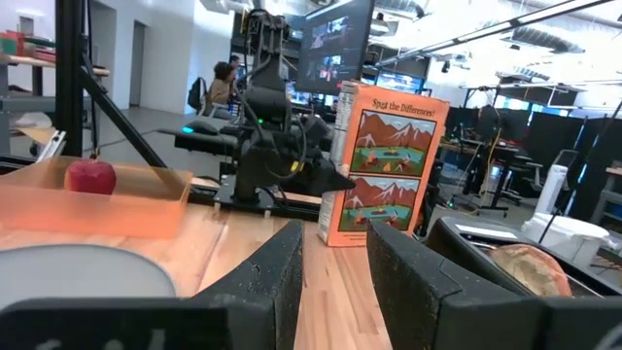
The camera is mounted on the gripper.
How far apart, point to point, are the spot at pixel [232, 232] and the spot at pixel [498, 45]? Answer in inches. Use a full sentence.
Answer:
The vector from the spot at pixel [232, 232] to the spot at pixel [498, 45] has a length of 236.1 in.
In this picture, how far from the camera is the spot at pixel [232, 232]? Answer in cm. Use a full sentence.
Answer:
In this image, the depth of the spot at pixel [232, 232] is roughly 57.8 cm.
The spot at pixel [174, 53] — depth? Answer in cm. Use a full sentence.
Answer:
Seen from the camera, the spot at pixel [174, 53] lies at a depth of 560.7 cm.
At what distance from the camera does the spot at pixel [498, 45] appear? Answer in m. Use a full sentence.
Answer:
The spot at pixel [498, 45] has a depth from the camera of 5.103 m.
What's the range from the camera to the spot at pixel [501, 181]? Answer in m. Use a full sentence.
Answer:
The spot at pixel [501, 181] lies at roughly 4.348 m from the camera.
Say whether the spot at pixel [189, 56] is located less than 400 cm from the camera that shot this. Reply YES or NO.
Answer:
NO
